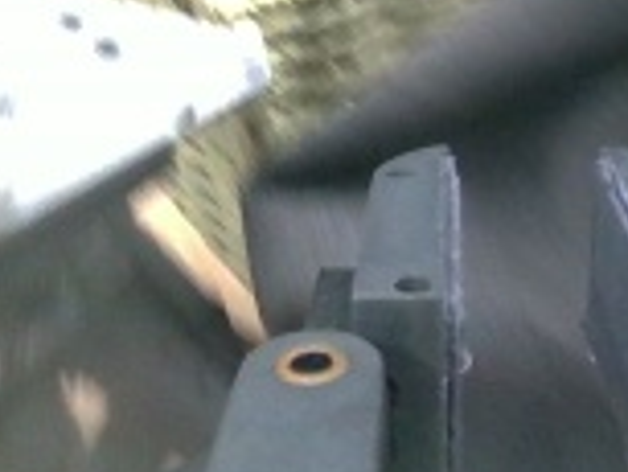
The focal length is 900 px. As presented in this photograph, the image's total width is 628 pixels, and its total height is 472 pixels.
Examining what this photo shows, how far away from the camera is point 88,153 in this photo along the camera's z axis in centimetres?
13.4

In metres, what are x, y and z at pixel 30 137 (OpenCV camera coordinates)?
(-0.039, -0.014, 0.132)

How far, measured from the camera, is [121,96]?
141 millimetres

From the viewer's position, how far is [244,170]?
22.5 centimetres

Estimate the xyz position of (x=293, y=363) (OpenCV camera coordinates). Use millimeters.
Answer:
(-1, 10, 73)

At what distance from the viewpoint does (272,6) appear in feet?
0.624

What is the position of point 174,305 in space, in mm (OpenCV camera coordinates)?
(-28, 14, 191)

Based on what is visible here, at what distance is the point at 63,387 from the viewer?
0.172 m

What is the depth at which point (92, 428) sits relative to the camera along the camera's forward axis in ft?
0.566

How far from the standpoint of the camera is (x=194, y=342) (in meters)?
0.191

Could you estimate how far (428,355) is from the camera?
2.99 inches

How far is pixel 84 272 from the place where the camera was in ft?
0.584

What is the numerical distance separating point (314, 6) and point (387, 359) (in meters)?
0.134
